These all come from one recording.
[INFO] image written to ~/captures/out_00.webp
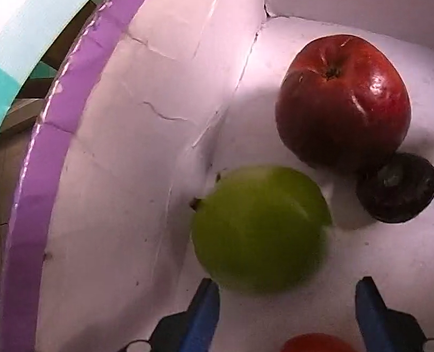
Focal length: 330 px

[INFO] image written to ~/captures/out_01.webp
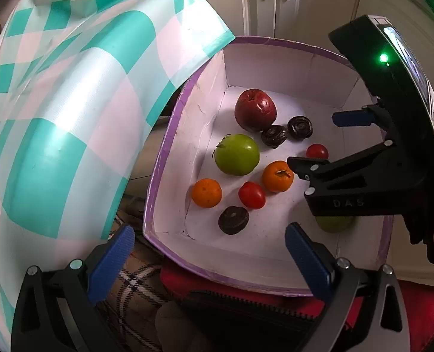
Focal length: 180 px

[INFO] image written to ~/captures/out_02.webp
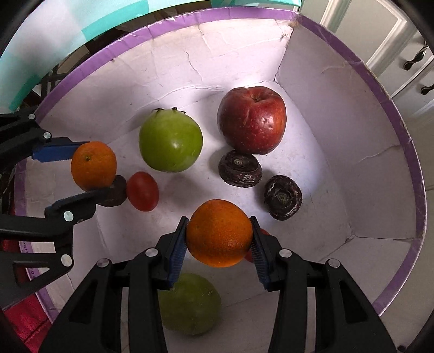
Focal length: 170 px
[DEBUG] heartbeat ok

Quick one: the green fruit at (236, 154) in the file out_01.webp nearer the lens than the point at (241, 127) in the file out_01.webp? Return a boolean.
true
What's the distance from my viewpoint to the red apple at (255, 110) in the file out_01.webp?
I'd estimate 9.7 inches.
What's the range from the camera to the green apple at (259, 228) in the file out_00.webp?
Estimated at 4.7 inches.
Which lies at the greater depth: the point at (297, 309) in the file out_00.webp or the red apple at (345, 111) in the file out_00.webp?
The more distant is the point at (297, 309) in the file out_00.webp.
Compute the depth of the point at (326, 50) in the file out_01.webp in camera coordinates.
Maybe 7.9 inches.
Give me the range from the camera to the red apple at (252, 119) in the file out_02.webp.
4.9 inches from the camera.
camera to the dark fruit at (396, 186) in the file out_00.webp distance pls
Approximately 5.5 inches.
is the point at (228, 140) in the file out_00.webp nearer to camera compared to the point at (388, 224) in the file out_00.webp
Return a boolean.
false
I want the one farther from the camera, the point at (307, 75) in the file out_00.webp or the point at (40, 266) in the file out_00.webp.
I'd go with the point at (307, 75) in the file out_00.webp.
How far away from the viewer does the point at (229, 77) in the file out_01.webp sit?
Looks like 12.1 inches.
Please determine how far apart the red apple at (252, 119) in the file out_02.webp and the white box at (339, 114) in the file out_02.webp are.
3.9 inches
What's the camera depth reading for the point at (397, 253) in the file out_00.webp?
Depth: 6.0 inches.
